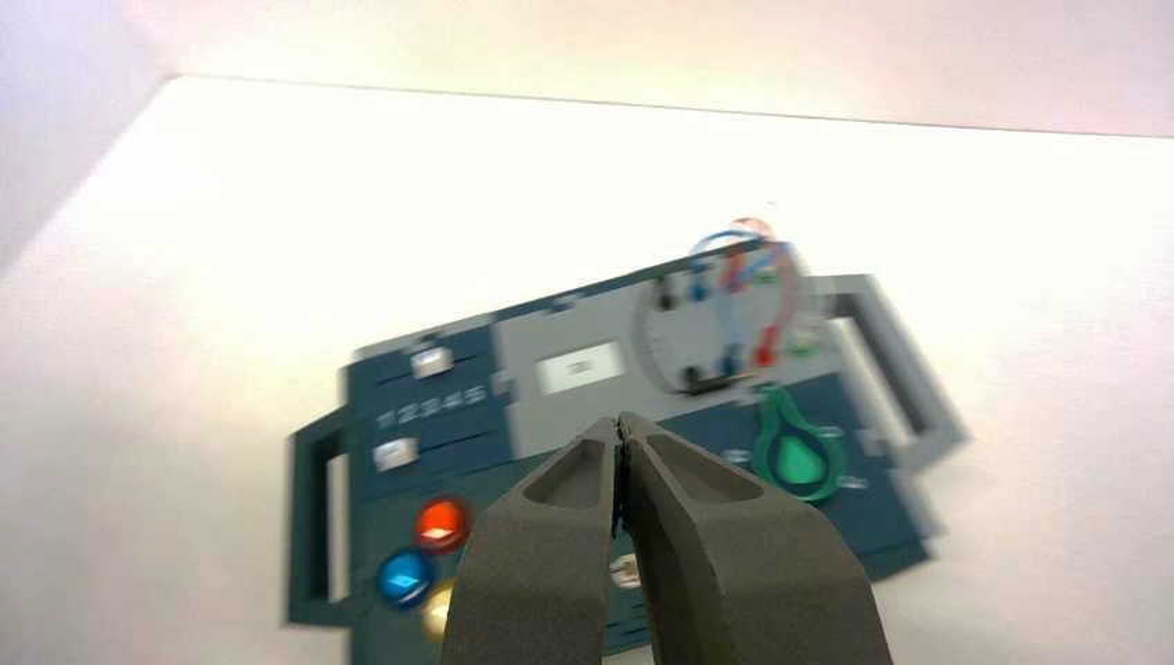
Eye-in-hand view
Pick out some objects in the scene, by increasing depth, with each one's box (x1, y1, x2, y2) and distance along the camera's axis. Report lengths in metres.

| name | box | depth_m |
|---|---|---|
| green cable hook | [752, 384, 845, 503] | 0.305 |
| blue button | [378, 549, 435, 610] | 0.321 |
| red button | [415, 499, 471, 554] | 0.331 |
| red cable | [732, 218, 797, 367] | 0.359 |
| gray task board | [288, 241, 965, 665] | 0.362 |
| black cable | [633, 287, 688, 395] | 0.372 |
| blue cable | [689, 230, 763, 369] | 0.380 |

